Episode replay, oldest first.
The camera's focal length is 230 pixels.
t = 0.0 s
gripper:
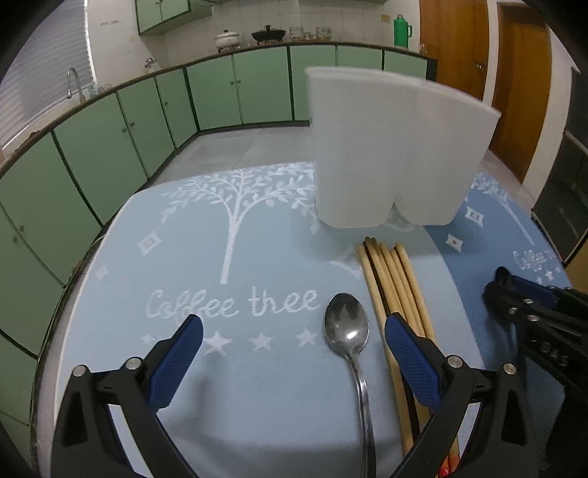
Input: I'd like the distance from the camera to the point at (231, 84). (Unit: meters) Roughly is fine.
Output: 1.49 meters.
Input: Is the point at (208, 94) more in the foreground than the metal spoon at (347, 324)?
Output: Nope.
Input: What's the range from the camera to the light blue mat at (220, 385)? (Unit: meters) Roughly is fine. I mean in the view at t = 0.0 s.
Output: 0.11 meters.
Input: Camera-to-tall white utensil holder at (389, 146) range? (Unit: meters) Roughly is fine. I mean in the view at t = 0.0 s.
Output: 0.13 meters.
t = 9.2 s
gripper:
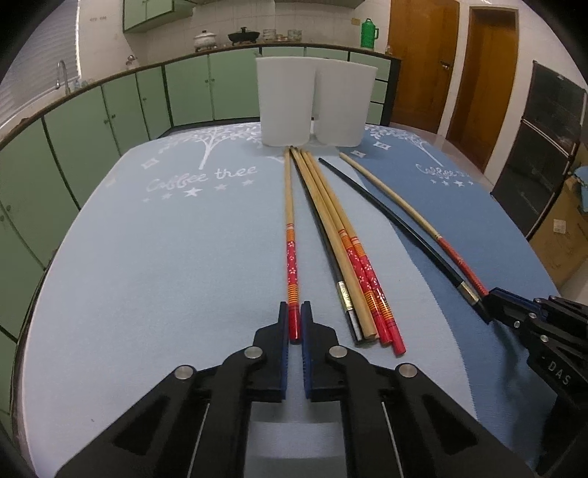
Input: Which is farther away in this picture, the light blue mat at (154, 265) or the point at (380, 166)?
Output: The point at (380, 166).
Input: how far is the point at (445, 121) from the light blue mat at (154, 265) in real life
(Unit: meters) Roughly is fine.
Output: 3.18 meters.
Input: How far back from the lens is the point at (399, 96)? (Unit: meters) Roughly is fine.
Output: 1.95 meters.
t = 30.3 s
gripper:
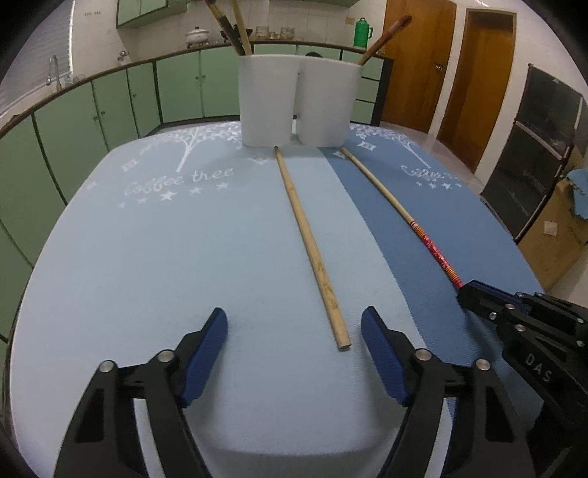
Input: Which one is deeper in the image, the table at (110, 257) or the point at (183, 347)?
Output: The table at (110, 257).
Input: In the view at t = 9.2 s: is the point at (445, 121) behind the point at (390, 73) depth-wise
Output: Yep.
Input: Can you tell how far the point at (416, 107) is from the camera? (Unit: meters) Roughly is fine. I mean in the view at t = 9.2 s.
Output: 2.01 meters.
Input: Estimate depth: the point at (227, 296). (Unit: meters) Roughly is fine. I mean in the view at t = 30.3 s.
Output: 0.13 meters.
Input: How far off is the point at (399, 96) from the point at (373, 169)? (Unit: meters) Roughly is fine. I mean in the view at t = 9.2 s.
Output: 2.64 meters.
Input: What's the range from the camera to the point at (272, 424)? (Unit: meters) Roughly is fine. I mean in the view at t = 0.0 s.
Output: 0.10 meters.
